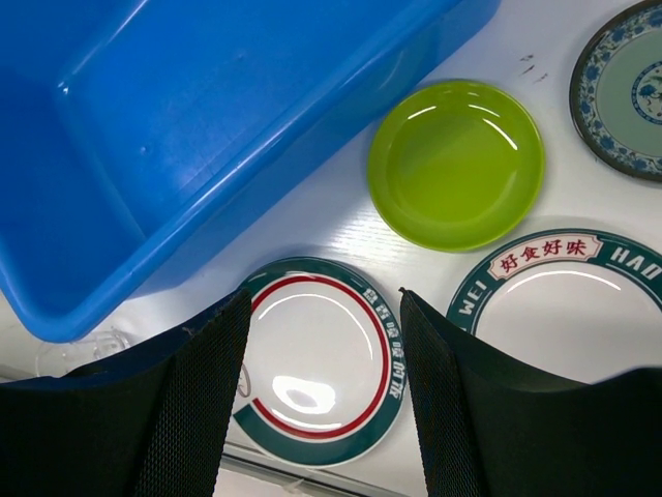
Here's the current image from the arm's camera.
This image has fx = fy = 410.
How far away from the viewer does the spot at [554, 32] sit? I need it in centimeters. Approximately 34.9cm.
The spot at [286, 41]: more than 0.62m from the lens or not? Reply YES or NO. NO.
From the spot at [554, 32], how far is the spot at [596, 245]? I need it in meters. Approximately 0.188m.
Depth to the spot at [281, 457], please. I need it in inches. Approximately 15.4in.
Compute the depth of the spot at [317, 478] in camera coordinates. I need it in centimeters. Approximately 39.7cm.
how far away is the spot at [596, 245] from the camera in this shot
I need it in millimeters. Approximately 320mm.
